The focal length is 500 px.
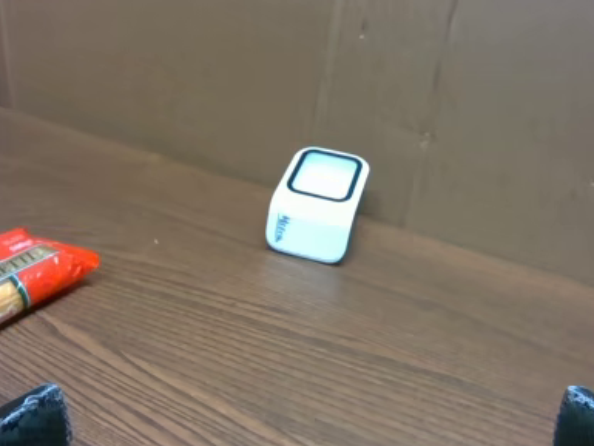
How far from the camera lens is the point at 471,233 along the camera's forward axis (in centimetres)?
61.1

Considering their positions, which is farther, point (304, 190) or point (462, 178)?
point (462, 178)

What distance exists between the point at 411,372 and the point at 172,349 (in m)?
0.185

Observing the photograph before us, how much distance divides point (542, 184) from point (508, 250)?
0.295 feet

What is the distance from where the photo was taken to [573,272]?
57.1 cm

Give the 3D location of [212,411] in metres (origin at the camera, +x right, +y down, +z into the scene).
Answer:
(-0.056, 0.125, 0.331)

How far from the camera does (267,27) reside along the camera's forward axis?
0.651 metres

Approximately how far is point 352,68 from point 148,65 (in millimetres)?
330

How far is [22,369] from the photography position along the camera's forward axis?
13.57 inches

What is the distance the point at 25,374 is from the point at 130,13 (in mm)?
584

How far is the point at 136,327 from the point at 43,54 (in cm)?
66.8

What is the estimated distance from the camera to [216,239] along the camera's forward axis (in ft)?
1.815

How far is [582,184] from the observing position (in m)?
0.538

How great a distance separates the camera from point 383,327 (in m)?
0.440

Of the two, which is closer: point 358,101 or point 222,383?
point 222,383

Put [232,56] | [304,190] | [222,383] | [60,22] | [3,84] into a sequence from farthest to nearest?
[3,84] → [60,22] → [232,56] → [304,190] → [222,383]

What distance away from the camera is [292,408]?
342mm

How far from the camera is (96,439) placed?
0.987 feet

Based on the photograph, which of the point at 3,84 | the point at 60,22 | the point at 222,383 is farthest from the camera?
the point at 3,84

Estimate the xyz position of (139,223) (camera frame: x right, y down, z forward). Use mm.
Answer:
(-175, 0, 565)

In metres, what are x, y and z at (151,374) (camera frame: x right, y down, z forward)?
(-0.102, 0.107, 0.354)

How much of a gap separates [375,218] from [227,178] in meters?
0.222

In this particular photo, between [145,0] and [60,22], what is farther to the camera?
[60,22]
